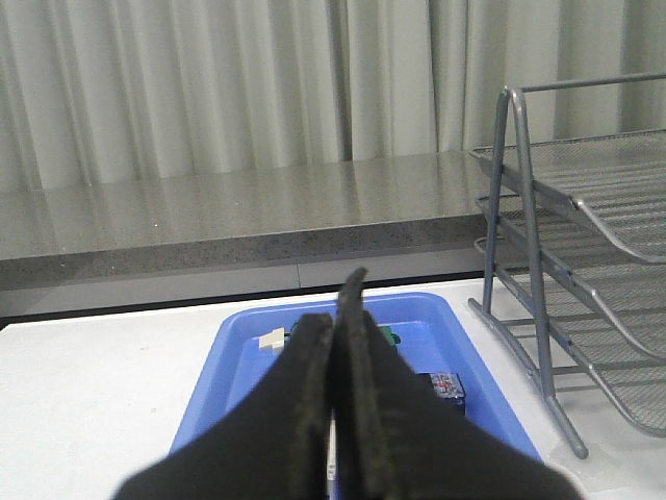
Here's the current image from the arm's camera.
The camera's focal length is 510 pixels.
Please compare the point at <146, 102> and the point at <390, 228> and say which is nearer to the camera.
point at <390, 228>
Is the point at <325, 86> less than 300 cm from the camera?
yes
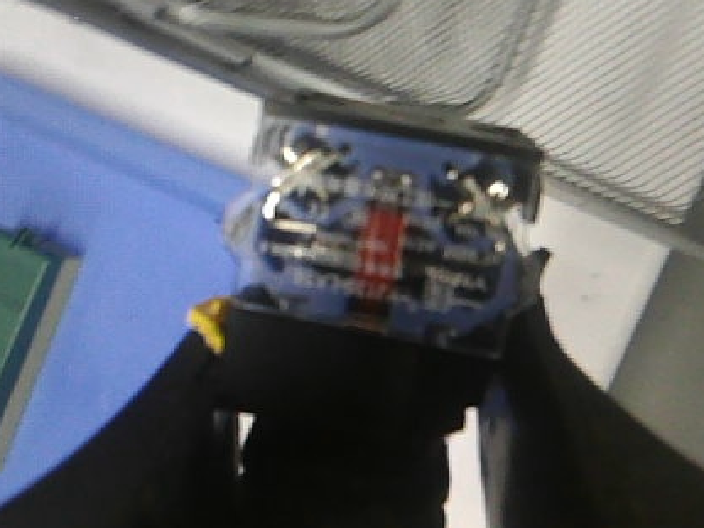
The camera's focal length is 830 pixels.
Please compare the point at <216, 395> and the point at <2, 81> and say which is nearer to the camera.
point at <216, 395>
Is the point at <257, 189> less than 17 cm from the camera?
yes
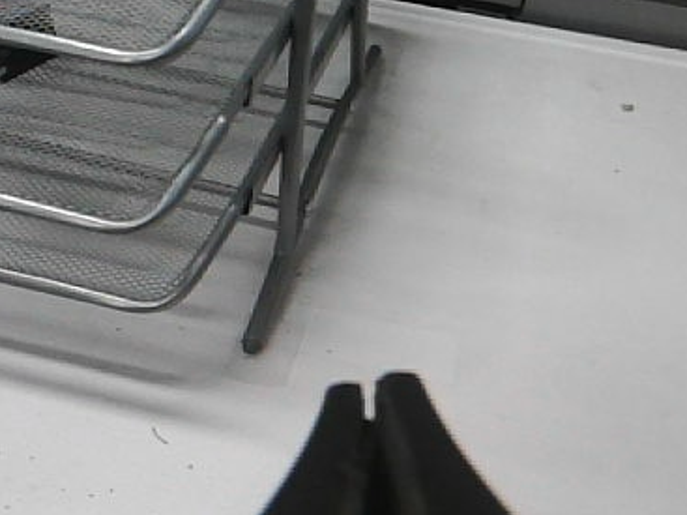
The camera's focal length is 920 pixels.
Please compare the point at <410, 510> and the point at <414, 171> and say which is nearer to the camera.
point at <410, 510>
Is the point at <137, 476> less than 19 cm from the camera?
no
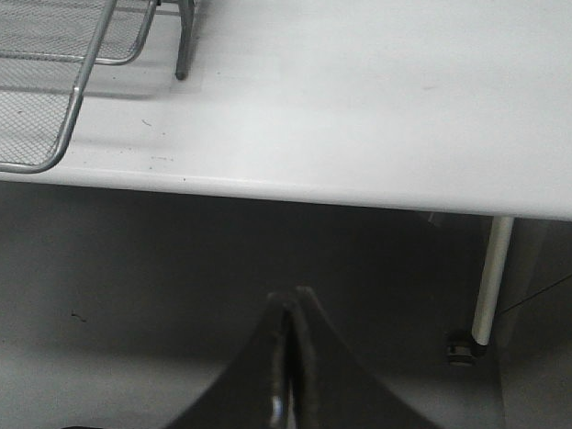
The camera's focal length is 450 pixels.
Please compare the point at <555, 310> and the point at <314, 240> and say which is nearer to the camera.
point at <555, 310>
Is the point at <64, 12> less than 37 cm from the camera?
no
